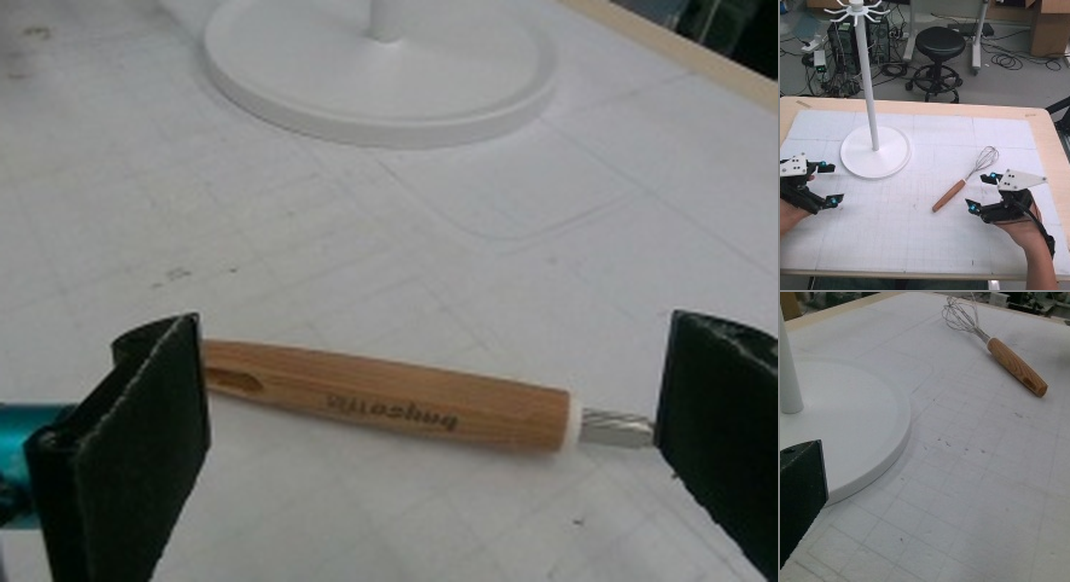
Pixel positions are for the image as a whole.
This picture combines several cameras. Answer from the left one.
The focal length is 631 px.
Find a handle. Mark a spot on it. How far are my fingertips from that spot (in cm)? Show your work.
Where the fingertips would meet: pixel (416, 363), depth ≈ 11.2 cm
Handle: pixel (382, 395), depth ≈ 18.4 cm
Ahead = object depth - fingertip depth = 18.4 - 11.2 = 7.2 cm
Right of the fingertips ≈ -0.4 cm
Down from the fingertips ≈ 1.4 cm
Distance = √(ahead² + right² + down²) = √(7.2² + (-0.4)² + 1.4²) = 7.3 cm
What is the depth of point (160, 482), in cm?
8.3
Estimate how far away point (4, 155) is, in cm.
28.3
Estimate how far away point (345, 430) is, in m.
0.19
